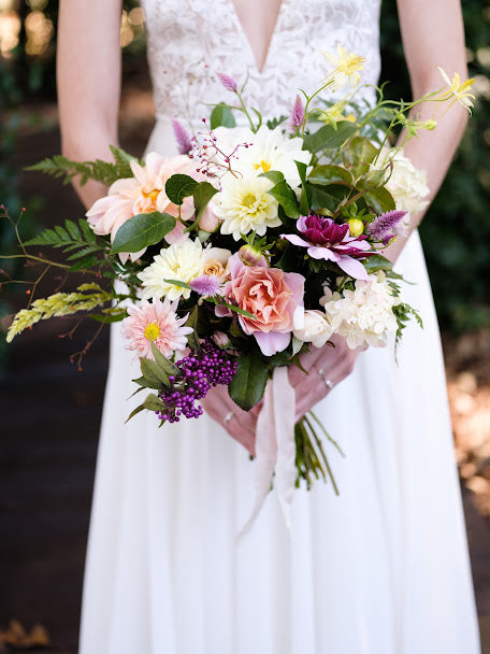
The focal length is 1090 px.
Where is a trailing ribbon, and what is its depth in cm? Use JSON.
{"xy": [275, 446], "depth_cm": 128.4}
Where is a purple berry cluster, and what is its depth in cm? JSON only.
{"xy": [196, 381], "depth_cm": 112.1}
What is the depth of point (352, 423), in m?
1.441
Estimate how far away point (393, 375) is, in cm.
146.7
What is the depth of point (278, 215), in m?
1.142
